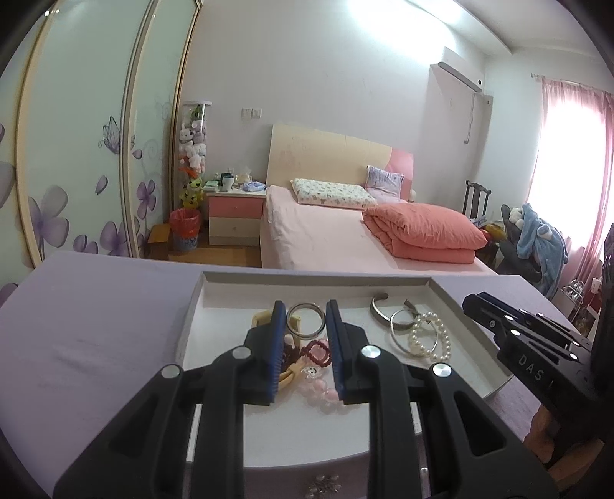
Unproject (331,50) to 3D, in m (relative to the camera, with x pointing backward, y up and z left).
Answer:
(-1.595, 1.860, -0.235)

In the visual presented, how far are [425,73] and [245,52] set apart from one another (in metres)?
1.90

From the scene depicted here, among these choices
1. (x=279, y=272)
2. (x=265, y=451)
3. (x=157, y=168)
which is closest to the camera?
(x=265, y=451)

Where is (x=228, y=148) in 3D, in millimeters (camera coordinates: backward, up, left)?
(-1858, 894, 677)

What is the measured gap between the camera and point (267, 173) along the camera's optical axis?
1.98 metres

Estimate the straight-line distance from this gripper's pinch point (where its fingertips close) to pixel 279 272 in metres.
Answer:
0.15

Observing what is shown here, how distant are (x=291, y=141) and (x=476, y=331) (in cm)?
199.5

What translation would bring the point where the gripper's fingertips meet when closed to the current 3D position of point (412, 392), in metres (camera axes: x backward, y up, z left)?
(0.067, -0.013, -0.036)

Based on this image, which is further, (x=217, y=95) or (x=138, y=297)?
(x=217, y=95)

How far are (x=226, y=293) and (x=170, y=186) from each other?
2.00 metres

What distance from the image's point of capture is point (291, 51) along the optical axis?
5.075 feet

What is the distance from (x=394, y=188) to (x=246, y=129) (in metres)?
1.48

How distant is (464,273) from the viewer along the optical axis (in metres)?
1.14

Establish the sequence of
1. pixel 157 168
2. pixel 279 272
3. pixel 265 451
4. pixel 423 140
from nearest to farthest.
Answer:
pixel 265 451 → pixel 279 272 → pixel 157 168 → pixel 423 140

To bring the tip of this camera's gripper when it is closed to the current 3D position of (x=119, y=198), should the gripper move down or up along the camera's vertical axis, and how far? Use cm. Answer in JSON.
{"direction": "up", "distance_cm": 33.1}

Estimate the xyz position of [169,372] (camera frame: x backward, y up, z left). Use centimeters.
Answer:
(-6.0, -4.0, 4.5)

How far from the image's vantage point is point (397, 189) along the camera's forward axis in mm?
2143

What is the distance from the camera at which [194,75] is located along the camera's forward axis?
146.2 cm

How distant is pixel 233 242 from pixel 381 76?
2138 mm

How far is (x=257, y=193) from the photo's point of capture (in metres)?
1.79

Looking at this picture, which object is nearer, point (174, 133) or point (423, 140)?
point (174, 133)

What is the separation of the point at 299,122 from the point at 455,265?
169.9cm

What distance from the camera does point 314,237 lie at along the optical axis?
4.082 ft

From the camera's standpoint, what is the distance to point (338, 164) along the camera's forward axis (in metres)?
2.06

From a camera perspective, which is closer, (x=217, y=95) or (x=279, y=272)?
(x=279, y=272)

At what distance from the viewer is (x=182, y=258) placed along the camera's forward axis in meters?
1.60

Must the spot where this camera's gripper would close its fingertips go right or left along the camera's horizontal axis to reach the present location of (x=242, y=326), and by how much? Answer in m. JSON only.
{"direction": "left", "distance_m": 0.066}
